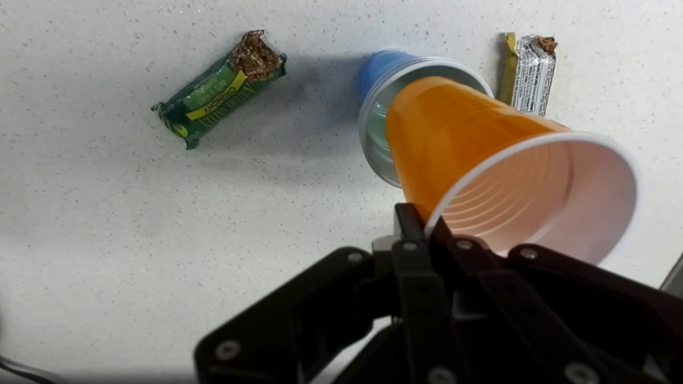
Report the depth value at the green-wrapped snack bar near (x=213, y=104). 34.4 centimetres
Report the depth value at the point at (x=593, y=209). 18.3 centimetres
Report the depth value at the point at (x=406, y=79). 25.2 centimetres
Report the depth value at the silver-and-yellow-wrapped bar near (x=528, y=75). 35.6 centimetres
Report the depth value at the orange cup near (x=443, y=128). 17.2 centimetres
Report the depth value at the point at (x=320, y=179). 42.1 centimetres
